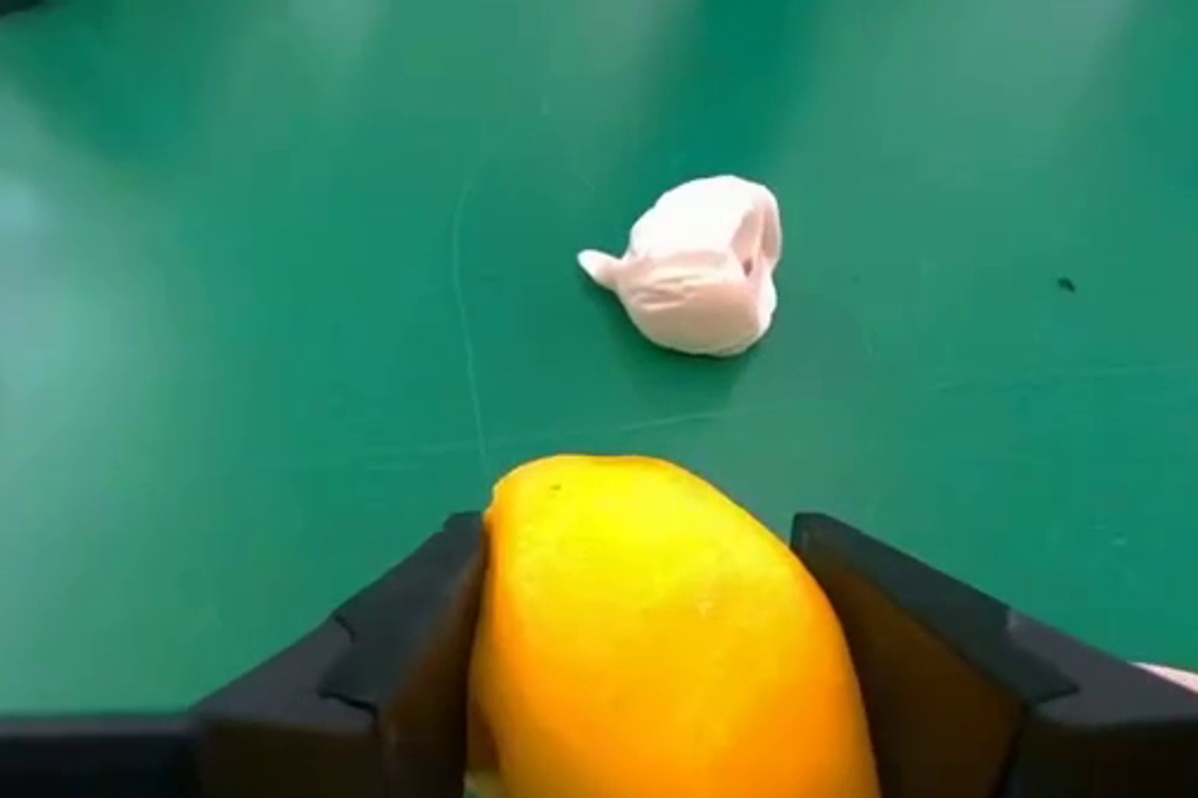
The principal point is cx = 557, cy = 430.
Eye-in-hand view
What translation vector, in millimetres, points from the camera to the lemon? Axes: x right, y down, z forward.
(10, 22, 82)
The camera defines the axes x right, y down, z forward. What's the position of the garlic bulb relative to it in millimetres?
(28, -31, 144)
